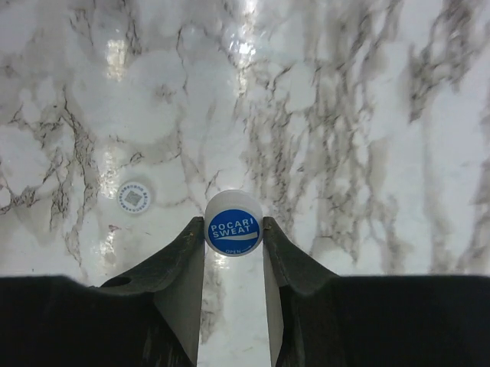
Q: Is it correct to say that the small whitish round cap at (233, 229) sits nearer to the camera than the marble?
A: Yes.
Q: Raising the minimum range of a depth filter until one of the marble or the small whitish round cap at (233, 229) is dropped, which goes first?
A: The small whitish round cap.
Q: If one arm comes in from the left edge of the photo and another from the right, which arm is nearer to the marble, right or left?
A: Right.
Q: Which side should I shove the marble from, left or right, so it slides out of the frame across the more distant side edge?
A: Right.
